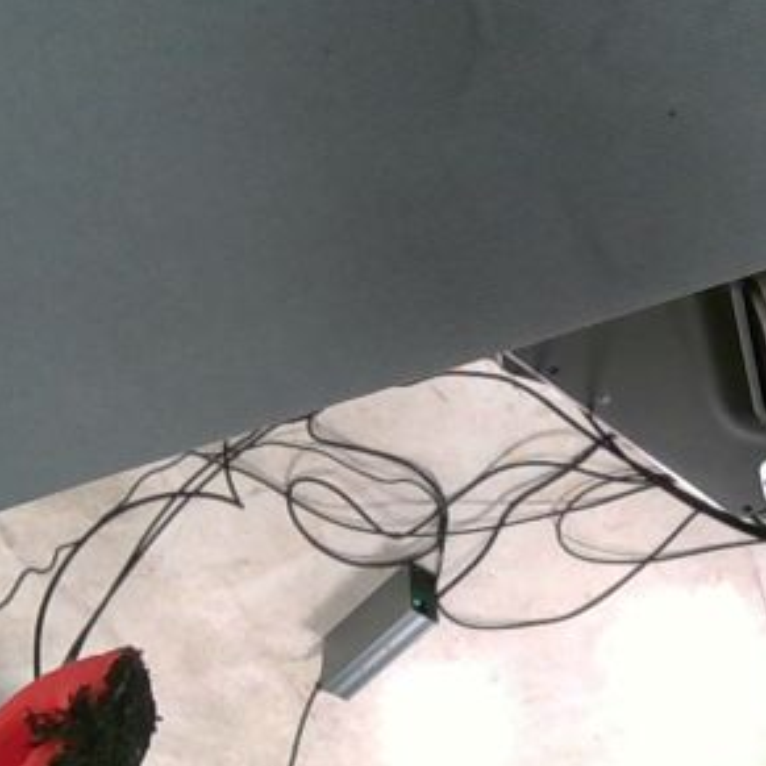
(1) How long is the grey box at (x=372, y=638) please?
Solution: 23.7 centimetres
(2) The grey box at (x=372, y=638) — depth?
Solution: 143.8 centimetres
